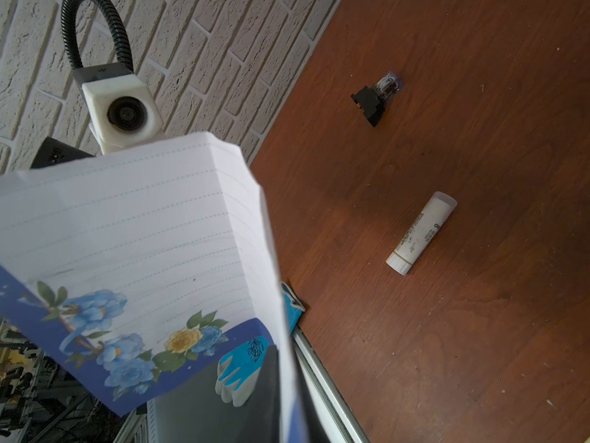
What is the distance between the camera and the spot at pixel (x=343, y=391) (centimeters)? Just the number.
32.5

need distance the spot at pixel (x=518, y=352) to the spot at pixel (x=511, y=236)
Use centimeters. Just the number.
9.9

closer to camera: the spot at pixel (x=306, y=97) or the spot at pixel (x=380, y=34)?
spot at pixel (x=380, y=34)

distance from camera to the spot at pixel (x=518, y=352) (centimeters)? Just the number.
23.4

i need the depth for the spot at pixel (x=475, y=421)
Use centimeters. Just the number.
24.1

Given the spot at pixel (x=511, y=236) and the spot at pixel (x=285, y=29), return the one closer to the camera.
spot at pixel (x=511, y=236)

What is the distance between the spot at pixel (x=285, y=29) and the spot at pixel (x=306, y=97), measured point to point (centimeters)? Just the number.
20.3

